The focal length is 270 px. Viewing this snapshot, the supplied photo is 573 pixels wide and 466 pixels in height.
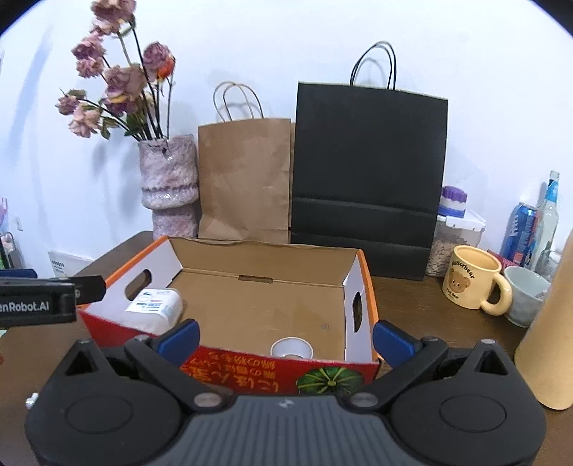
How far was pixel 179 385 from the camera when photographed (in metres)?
0.060

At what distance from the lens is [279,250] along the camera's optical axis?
1.338ft

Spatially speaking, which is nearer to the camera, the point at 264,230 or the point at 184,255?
the point at 184,255

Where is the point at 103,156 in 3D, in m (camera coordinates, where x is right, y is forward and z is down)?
(-0.546, 0.608, -0.305)

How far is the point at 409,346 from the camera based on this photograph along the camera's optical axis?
92mm

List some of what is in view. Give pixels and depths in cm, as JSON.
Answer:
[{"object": "table", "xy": [411, 305], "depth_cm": 37.7}, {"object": "white container", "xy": [154, 305], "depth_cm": 29.5}, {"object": "bear mug", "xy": [472, 281], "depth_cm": 34.2}]

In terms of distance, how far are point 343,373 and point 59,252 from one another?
1.234 m

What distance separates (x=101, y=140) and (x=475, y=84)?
0.961m

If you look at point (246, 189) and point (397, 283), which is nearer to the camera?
point (397, 283)

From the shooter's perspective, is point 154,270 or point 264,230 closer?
point 154,270

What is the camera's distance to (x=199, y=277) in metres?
0.437

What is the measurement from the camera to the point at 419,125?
1.117 feet

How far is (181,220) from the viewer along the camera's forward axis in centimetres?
53.5

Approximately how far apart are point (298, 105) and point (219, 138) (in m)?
0.185

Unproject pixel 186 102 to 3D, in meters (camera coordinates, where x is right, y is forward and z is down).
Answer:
(-0.232, 0.500, -0.357)

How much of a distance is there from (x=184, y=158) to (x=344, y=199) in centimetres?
32.0

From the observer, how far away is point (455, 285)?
1.212 feet

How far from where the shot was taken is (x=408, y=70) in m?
0.383
